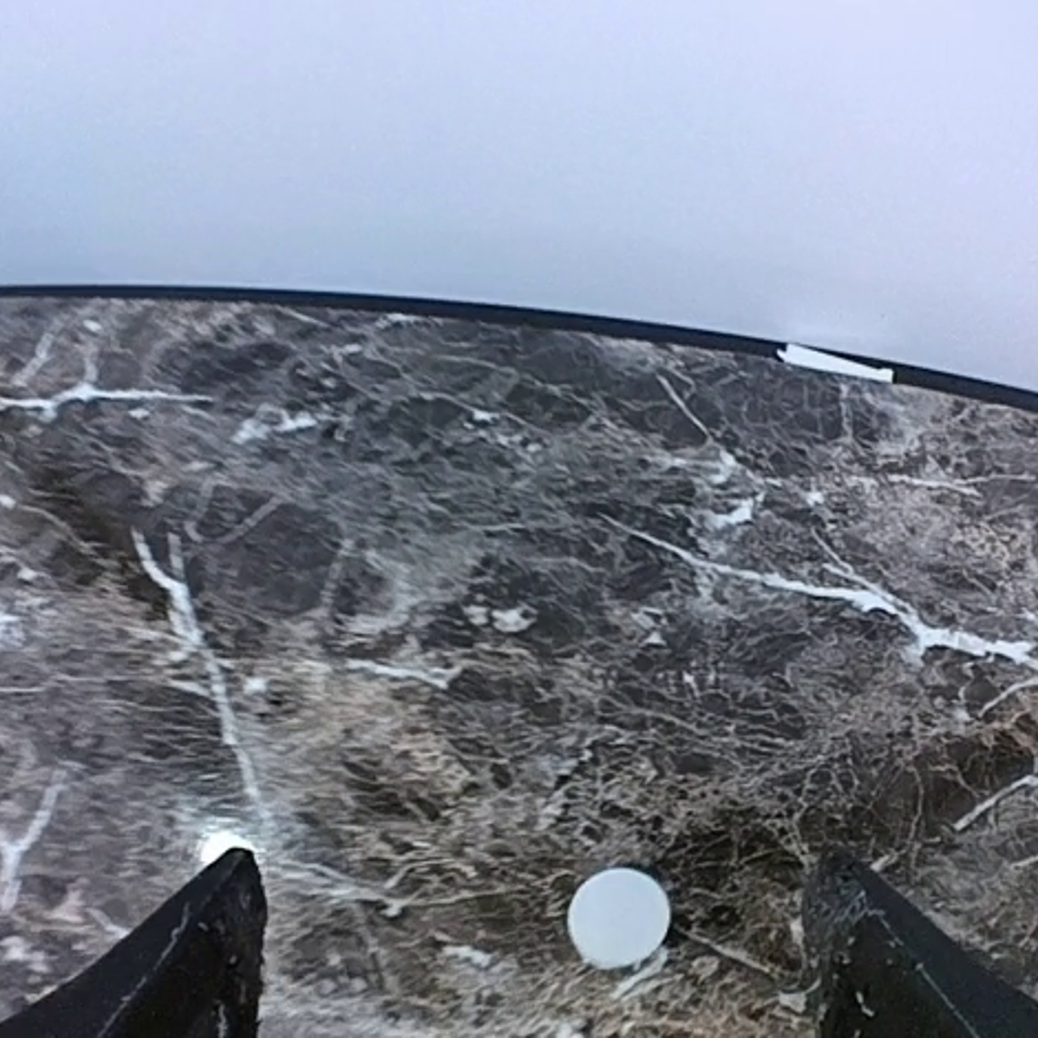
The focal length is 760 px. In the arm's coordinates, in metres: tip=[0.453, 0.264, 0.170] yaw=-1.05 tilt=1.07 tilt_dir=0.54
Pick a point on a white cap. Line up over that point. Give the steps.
White cap: at (619, 917)
Spot straight below the gripper: (556, 947)
Gap right in the picture ≈ 0.021 m
Gap up in the picture ≈ 0.009 m
Picture right, in the arm's axes = (cos(yaw), sin(yaw)) = (cos(-1.05), sin(-1.05)) = (0.498, -0.867)
Picture up, in the arm's axes = (-sin(yaw), cos(yaw)) = (0.867, 0.498)
Move = gap right * picture right + gap up * picture up = 0.021 * (0.498, -0.867) + 0.009 * (0.867, 0.498) = (0.018, -0.014) m
Target = tip + move = (0.453, 0.264) + (0.018, -0.014) = (0.471, 0.250) m
Length of the move = sqrt(0.018^2 + (-0.014)^2) = 0.023 m
Already lined up (within 0.02 m)? 0.023 >= 0.02, so no
